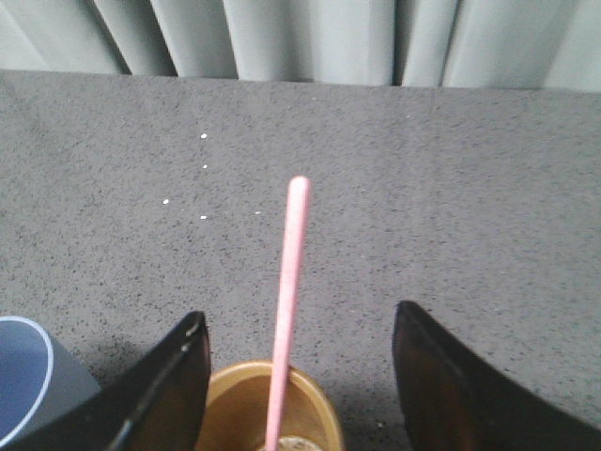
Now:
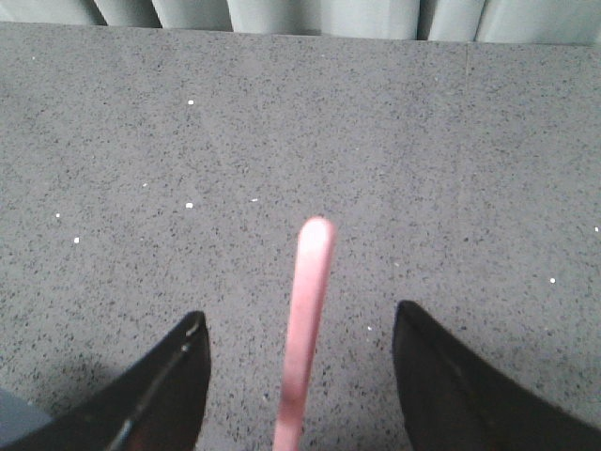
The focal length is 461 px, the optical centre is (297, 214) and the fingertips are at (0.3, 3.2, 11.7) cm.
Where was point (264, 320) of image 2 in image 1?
[266, 306]
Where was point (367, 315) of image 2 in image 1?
[351, 301]
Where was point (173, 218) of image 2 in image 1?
[189, 227]
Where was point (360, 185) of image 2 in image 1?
[345, 200]
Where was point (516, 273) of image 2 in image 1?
[473, 267]
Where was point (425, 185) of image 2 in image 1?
[399, 200]
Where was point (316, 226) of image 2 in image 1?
[298, 181]
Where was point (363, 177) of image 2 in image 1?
[348, 193]
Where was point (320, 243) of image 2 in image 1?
[301, 190]
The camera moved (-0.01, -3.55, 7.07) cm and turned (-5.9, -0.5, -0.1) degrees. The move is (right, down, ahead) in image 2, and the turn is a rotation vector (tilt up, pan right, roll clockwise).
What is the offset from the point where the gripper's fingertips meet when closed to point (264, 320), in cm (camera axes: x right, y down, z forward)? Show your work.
Same point in image 1: (266, 306)
Lens distortion: small
Corrected for the turn = (266, 306) rotated by (5.9, 0.5, 0.1) degrees = (270, 257)
Disparity in y = 257 - 320 = -63 px
Pixels from centre = 257 - 214 = 43 px
Depth = (focal length · move down - pixels from centre · move ahead) / disparity = (461 · (-3.55) - 43 · 7.07) / (-63) = (-1636.55 - 304.01) / (-63) = -1940.56 / (-63) = 30.8 cm
Right of the camera = (x - centre x) · depth / focal length = (264 - 297) · 30.8 / 461 = -2.2 cm
Down from the camera = (y - centre y) · depth / focal length = (320 - 214) · 30.8 / 461 = 7.1 cm
From the fingertips = (right, down, depth) - fingertips = (-2.2, 7.1, 30.8) - (0.3, 3.2, 11.7) = (-2.5, 3.9, 19.1) cm
If I closed now, would that point be between the fingertips? no
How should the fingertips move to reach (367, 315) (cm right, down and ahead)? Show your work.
Same point in image 1: (351, 301)
Lens distortion: small
Corrected for the turn = (351, 301) rotated by (5.9, 0.5, 0.1) degrees = (354, 253)
Disparity in y = 253 - 315 = -62 px
Pixels from centre = 253 - 214 = 39 px
Depth = (focal length · move down - pixels from centre · move ahead) / disparity = (461 · (-3.55) - 39 · 7.07) / (-62) = (-1636.55 - 275.73) / (-62) = -1912.28 / (-62) = 30.8 cm
Right of the camera = (x - centre x) · depth / focal length = (367 - 297) · 30.8 / 461 = 4.7 cm
Down from the camera = (y - centre y) · depth / focal length = (315 - 214) · 30.8 / 461 = 6.7 cm
From the fingertips = (right, down, depth) - fingertips = (4.7, 6.7, 30.8) - (0.3, 3.2, 11.7) = (4.4, 3.5, 19.1) cm
If I closed now, would that point be between the fingertips? no
